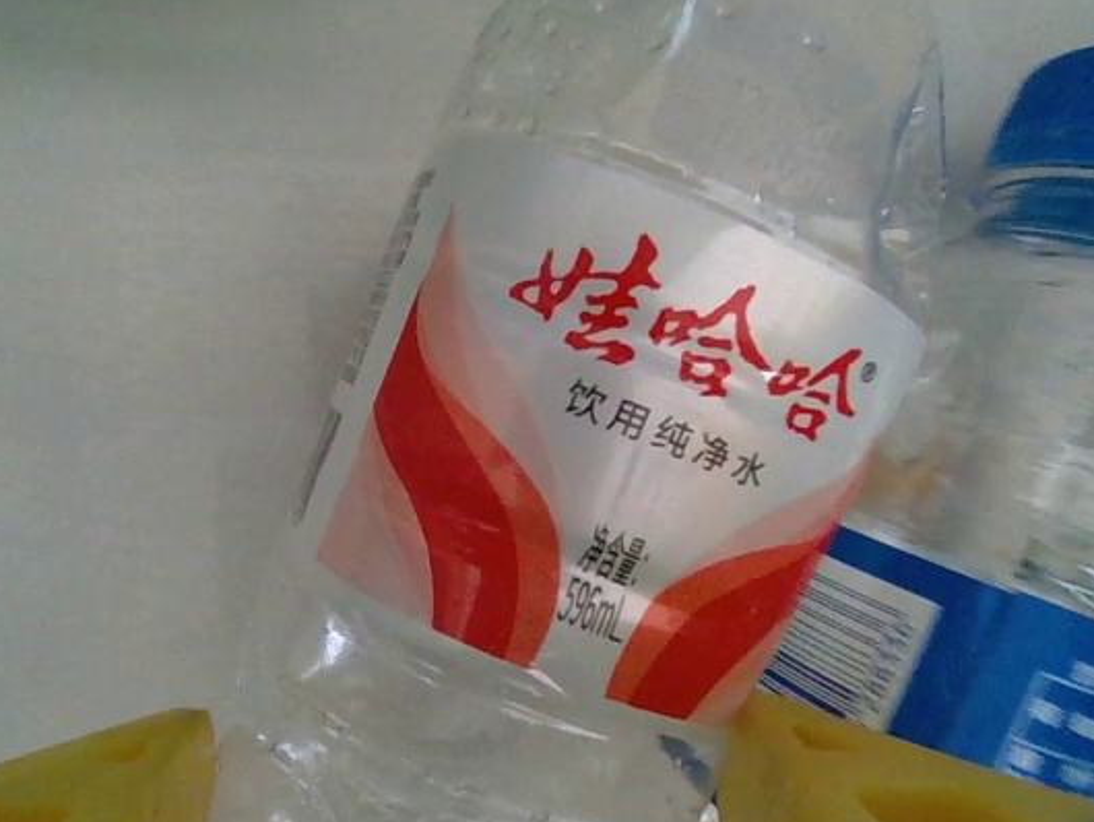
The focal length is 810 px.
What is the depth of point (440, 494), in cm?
8.0
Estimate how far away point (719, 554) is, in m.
0.080
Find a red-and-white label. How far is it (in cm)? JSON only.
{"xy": [612, 399], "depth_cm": 7.8}
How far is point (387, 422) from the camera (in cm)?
8.4
